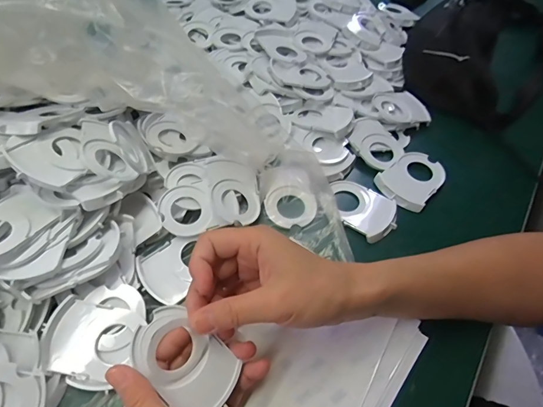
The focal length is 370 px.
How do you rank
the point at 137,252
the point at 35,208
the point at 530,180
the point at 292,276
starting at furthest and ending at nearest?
the point at 530,180, the point at 137,252, the point at 35,208, the point at 292,276

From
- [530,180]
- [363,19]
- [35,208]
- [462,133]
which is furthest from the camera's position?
[363,19]

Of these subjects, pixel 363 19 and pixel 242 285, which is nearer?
pixel 242 285

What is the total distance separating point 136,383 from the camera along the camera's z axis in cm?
22.2

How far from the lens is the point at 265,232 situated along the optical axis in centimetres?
26.6

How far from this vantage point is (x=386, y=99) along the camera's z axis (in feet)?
1.56

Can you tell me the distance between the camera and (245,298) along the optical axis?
0.25 metres

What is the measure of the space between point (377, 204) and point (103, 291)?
27.8 cm

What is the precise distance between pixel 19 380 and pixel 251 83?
1.210 feet

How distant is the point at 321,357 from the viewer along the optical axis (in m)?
0.30

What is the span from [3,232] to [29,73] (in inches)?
5.79

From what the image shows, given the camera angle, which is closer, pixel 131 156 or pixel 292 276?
pixel 292 276

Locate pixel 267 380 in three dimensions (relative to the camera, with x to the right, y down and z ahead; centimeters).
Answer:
(-0.3, 13.9, 29.1)

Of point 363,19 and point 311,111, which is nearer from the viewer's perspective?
point 311,111

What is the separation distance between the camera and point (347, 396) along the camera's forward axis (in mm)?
286

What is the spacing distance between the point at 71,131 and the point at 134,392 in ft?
0.80

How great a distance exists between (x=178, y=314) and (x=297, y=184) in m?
0.20

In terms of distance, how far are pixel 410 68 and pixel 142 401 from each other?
0.50 m

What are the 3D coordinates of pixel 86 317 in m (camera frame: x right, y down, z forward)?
(-0.150, 0.092, 0.296)

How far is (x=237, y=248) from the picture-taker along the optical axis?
0.26m

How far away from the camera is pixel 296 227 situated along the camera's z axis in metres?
0.38

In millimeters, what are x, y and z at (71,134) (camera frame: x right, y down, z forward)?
(-187, -64, 341)

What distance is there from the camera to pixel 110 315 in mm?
299
